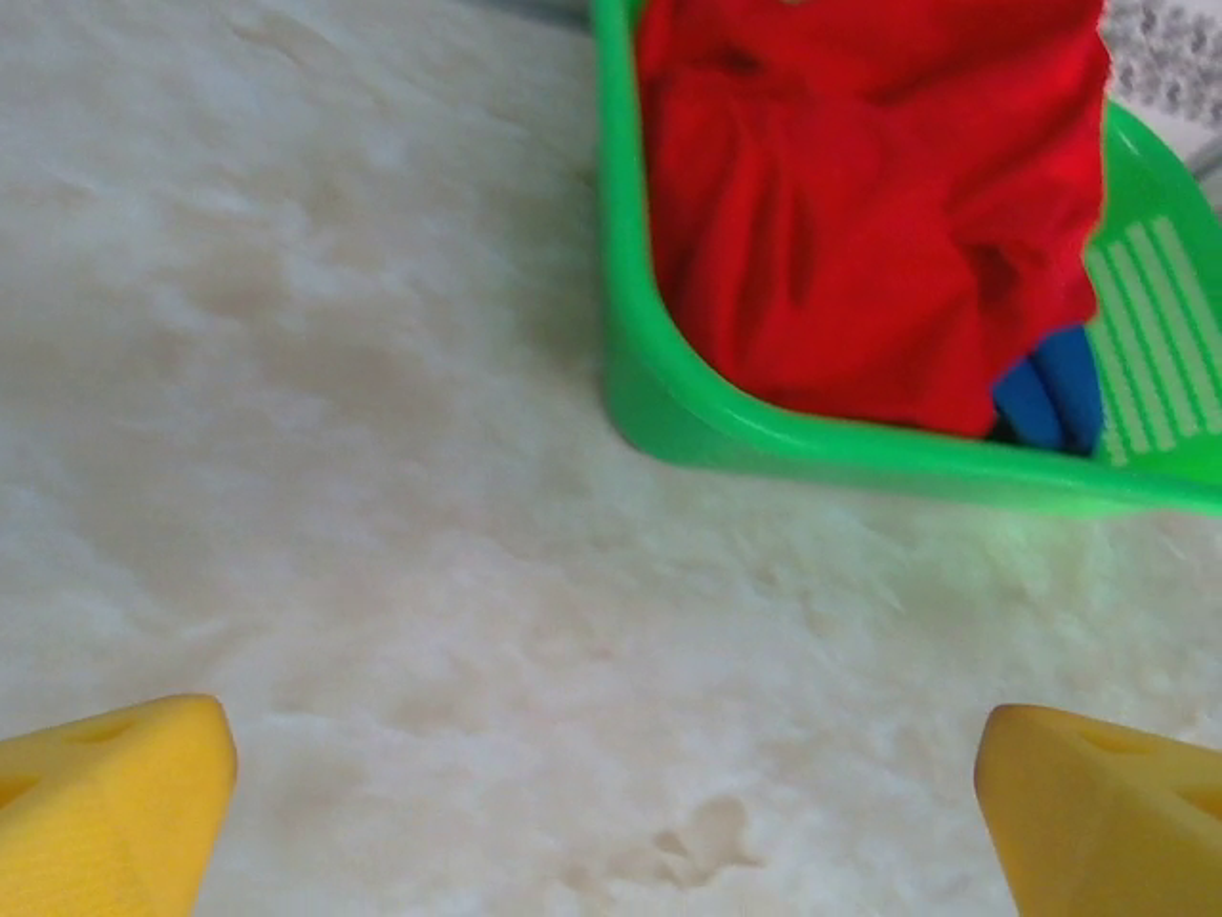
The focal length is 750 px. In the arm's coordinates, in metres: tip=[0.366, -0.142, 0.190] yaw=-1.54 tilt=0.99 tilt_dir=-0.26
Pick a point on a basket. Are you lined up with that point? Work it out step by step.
Basket: pixel (766, 442)
Spot straight below the gripper: (377, 805)
Gap right in the picture ≈ 0.091 m
Gap up in the picture ≈ 0.103 m
Picture right, in the arm's axes = (cos(yaw), sin(yaw)) = (cos(-1.54), sin(-1.54)) = (0.031, -1.000)
Picture up, in the arm's axes = (-sin(yaw), cos(yaw)) = (1.000, 0.031)
Move = gap right × picture right + gap up × picture up = 0.091 × (0.031, -1.000) + 0.103 × (1.000, 0.031) = (0.106, -0.088) m
New position = tip + move = (0.366, -0.142) + (0.106, -0.088) = (0.472, -0.230) m
Distance to move = √(0.106² + (-0.088)²) = 0.138 m
Lined up (within 0.02 m)? 0.138 ≥ 0.02, so no
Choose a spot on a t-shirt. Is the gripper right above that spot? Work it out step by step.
T-shirt: pixel (860, 213)
Spot straight below the gripper: (377, 805)
Gap right in the picture ≈ 0.128 m
Gap up in the picture ≈ 0.197 m
Picture right, in the arm's axes = (cos(yaw), sin(yaw)) = (cos(-1.54), sin(-1.54)) = (0.031, -1.000)
Picture up, in the arm's axes = (-sin(yaw), cos(yaw)) = (1.000, 0.031)
Move = gap right × picture right + gap up × picture up = 0.128 × (0.031, -1.000) + 0.197 × (1.000, 0.031) = (0.201, -0.122) m
New position = tip + move = (0.366, -0.142) + (0.201, -0.122) = (0.567, -0.264) m
Distance to move = √(0.201² + (-0.122)²) = 0.235 m
Lined up (within 0.02 m)? 0.235 ≥ 0.02, so no
